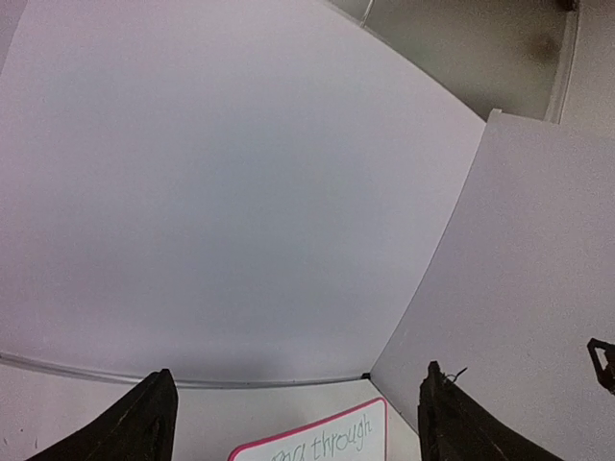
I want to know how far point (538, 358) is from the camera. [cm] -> 59.3
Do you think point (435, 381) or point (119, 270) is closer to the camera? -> point (435, 381)
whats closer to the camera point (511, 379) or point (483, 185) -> point (511, 379)
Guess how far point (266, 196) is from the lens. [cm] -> 66.1
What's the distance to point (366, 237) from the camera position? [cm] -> 81.0
